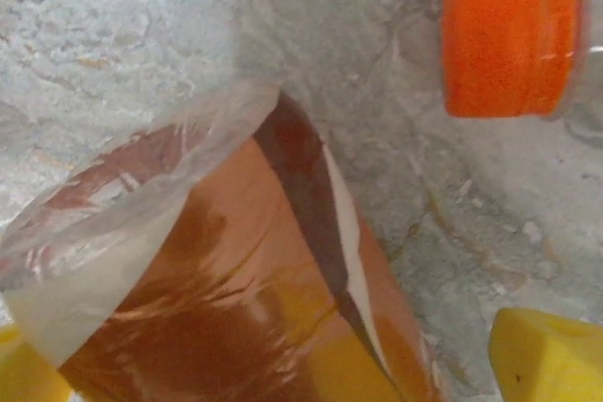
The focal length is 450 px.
Counting pixel columns from the left edge, does the orange cap at (508, 24) sit in a lower-numbered column than the orange bottle at (244, 280)? -> no
If your eyes travel up the frame, which of the orange cap at (508, 24) or the orange bottle at (244, 280) is the final one they meet? -> the orange cap
If the orange cap at (508, 24) were pushed straight toward the orange bottle at (244, 280), which way would it move from the camera's view, right or left? -> left
